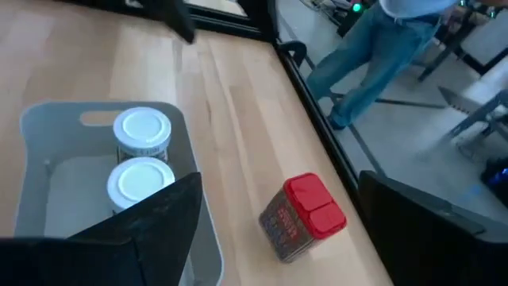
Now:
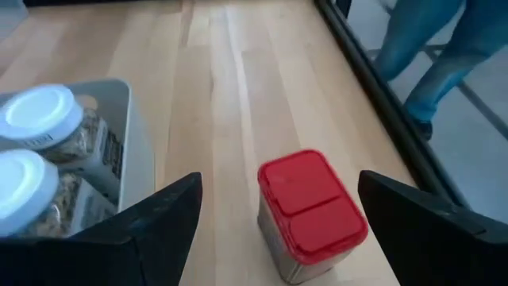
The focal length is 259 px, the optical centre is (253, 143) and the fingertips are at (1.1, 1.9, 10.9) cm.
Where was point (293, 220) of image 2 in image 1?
[311, 214]
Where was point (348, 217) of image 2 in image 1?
[337, 214]
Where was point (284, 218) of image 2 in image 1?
[305, 213]
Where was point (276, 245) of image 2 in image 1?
[279, 236]
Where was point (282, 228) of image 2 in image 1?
[304, 219]
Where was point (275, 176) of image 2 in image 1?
[297, 188]
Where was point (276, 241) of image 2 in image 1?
[281, 232]
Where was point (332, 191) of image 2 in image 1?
[327, 198]
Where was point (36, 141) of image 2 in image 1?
[149, 151]
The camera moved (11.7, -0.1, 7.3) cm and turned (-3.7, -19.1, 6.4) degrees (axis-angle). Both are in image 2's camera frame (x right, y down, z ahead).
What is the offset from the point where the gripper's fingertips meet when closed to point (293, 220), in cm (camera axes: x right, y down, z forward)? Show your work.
Match in image 1: (311, 214)
Lens distortion: small
Without the rotation = (311, 214) rotated by (3.7, 19.1, -6.4) degrees = (419, 192)
Disparity in x = 419 - 293 = 126 px
Pixels from centre = 419 - 253 = 166 px
Depth = (focal length × move right - pixels from centre × move ahead) / disparity = (259 × 11.7 - 166 × 7.3) / 126 = (3030.3 - 1211.8) / 126 = 1818.5 / 126 = 14.4 cm
Right of the camera = (x - centre x) × depth / focal length = (293 - 253) × 14.4 / 259 = 2.2 cm
Down from the camera = (y - centre y) × depth / focal length = (220 - 143) × 14.4 / 259 = 4.3 cm
Offset = (right, down, depth) - fingertips = (2.2, 4.3, 14.4) - (1.1, 1.9, 10.9) = (1.1, 2.4, 3.5) cm
Is that point where the fingertips would close? no
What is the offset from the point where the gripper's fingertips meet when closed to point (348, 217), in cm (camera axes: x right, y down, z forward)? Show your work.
Match in image 1: (337, 214)
Lens distortion: small
Without the rotation = (337, 214) rotated by (3.7, 19.1, -6.4) degrees = (455, 191)
Disparity in x = 455 - 348 = 107 px
Pixels from centre = 455 - 253 = 202 px
Depth = (focal length × move right - pixels from centre × move ahead) / disparity = (259 × 11.7 - 202 × 7.3) / 107 = (3030.3 - 1474.6) / 107 = 1555.7 / 107 = 14.5 cm
Right of the camera = (x - centre x) × depth / focal length = (348 - 253) × 14.5 / 259 = 5.3 cm
Down from the camera = (y - centre y) × depth / focal length = (217 - 143) × 14.5 / 259 = 4.1 cm
Offset = (right, down, depth) - fingertips = (5.3, 4.1, 14.5) - (1.1, 1.9, 10.9) = (4.2, 2.2, 3.6) cm
Is that point where the fingertips would close? no
